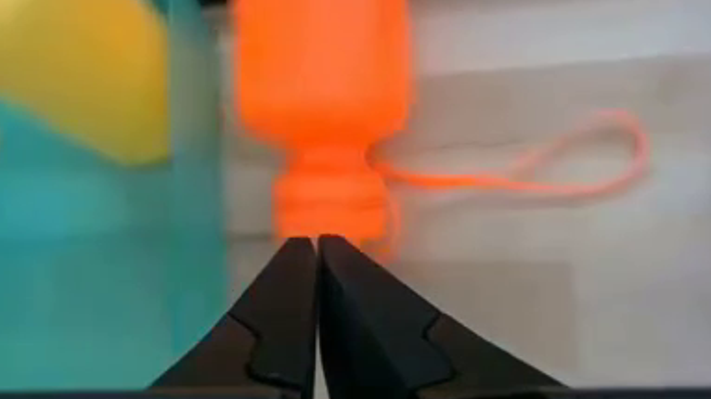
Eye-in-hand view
<question>What is the distance between the point at 546,23 and the point at 247,379, measured point to point?
[A] 56cm
[B] 27cm</question>
<answer>B</answer>
<question>Please compute the straight-line distance between the point at 340,106 and the point at 633,128.
[A] 6cm
[B] 27cm
[C] 13cm
[D] 3cm</question>
<answer>C</answer>
<question>The point at 476,310 is how far from the camera?
[A] 120cm
[B] 26cm
[C] 12cm
[D] 56cm</question>
<answer>B</answer>
